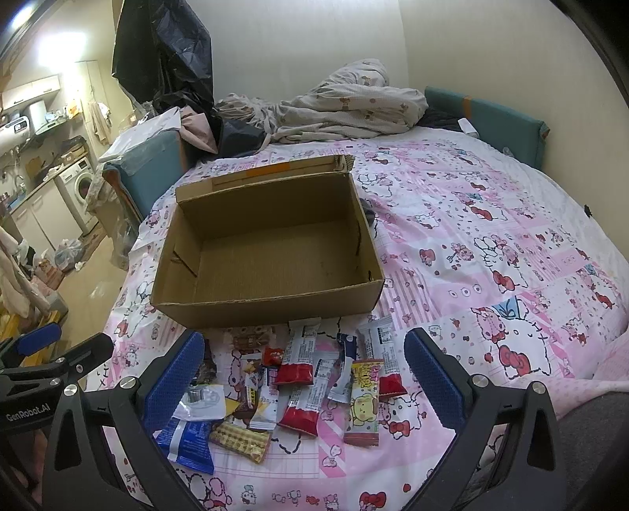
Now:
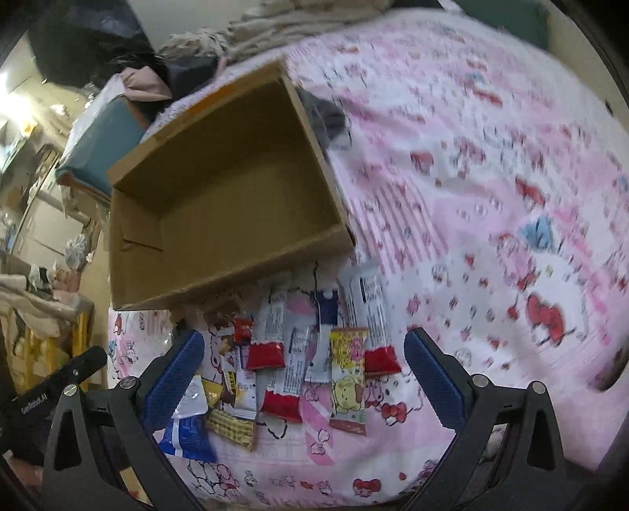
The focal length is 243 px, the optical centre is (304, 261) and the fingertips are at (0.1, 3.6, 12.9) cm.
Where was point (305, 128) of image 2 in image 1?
[356, 213]
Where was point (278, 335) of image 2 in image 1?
[309, 359]
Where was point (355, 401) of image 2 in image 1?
[372, 413]
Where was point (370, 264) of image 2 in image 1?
[385, 320]
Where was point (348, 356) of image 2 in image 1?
[368, 378]
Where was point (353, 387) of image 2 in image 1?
[371, 401]
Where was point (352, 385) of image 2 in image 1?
[370, 400]
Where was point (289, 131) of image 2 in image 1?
[334, 214]
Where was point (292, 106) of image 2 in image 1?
[349, 195]
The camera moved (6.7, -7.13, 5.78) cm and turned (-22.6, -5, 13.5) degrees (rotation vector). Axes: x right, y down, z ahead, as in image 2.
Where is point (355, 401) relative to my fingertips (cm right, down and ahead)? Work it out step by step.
Match in image 1: (372, 413)
Lens distortion: noticeable, but triangulation still works here
With the camera's turn undone = (372, 413) rotated by (22.6, 5, -13.5) degrees = (405, 285)
Disparity in y = 285 - 401 = -116 px
Pixels from centre = 285 - 261 = 24 px
Depth = (focal length * move down - pixels from centre * move ahead) / disparity = (243 * (-7.13) - 24 * 5.78) / (-116) = (-1732.59 - 138.72) / (-116) = -1871.31 / (-116) = 16.1 cm
Right of the camera: about 3.9 cm
Down from the camera: about 10.7 cm
From the fingertips = (right, down, depth) - fingertips = (3.9, 10.7, 16.1) - (0.1, 3.6, 12.9) = (3.8, 7.1, 3.2) cm
If I closed now, would that point be between the fingertips? no
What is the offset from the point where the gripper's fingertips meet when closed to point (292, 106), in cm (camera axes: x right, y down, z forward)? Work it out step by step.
Match in image 1: (349, 195)
Lens distortion: noticeable, but triangulation still works here
With the camera's turn undone = (349, 195) rotated by (22.6, 5, -13.5) degrees = (350, 55)
Disparity in x = 350 - 292 = 58 px
Pixels from centre = 350 - 304 = 46 px
Depth = (focal length * move right - pixels from centre * move ahead) / disparity = (243 * 6.7 - 46 * 5.78) / 58 = (1628.1 - 265.88) / 58 = 1362.22 / 58 = 23.5 cm
Right of the camera: about -1.4 cm
Down from the camera: about -17.6 cm
From the fingertips = (right, down, depth) - fingertips = (-1.4, -17.6, 23.5) - (0.1, 3.6, 12.9) = (-1.5, -21.2, 10.6) cm
If I closed now, would that point be between the fingertips? no
